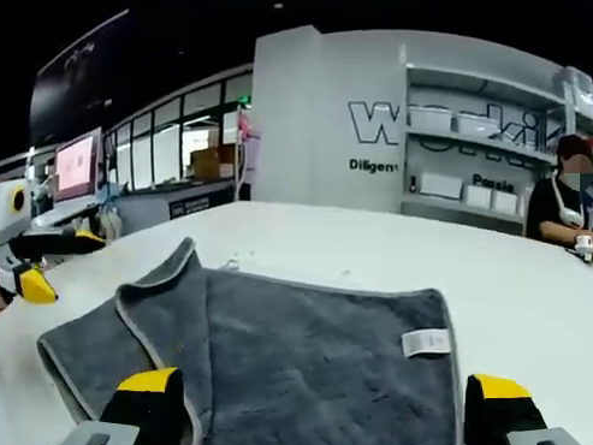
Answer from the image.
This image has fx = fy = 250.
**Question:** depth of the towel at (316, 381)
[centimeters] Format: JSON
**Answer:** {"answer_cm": 19}

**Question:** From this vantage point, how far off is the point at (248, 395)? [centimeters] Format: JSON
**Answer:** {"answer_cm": 17}

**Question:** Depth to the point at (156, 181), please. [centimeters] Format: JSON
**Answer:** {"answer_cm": 472}

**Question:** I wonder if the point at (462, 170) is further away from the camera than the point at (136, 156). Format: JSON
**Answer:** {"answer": false}

